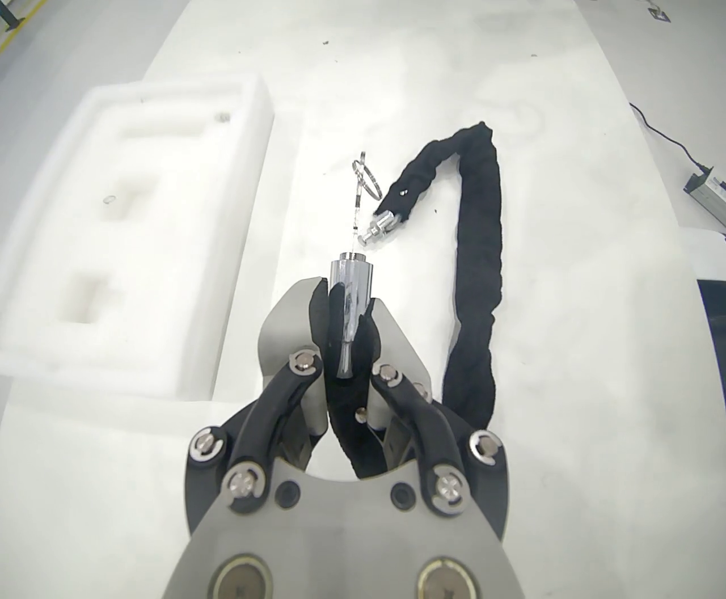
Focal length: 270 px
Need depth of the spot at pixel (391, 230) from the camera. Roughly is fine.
234mm
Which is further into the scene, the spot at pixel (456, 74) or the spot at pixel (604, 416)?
the spot at pixel (456, 74)
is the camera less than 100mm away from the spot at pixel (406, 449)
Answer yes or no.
yes
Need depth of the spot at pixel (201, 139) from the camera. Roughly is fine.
245mm
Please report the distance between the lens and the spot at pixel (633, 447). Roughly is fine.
170mm
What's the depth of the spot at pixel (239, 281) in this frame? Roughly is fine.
230mm
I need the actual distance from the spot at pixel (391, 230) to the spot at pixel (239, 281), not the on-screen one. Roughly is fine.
137mm
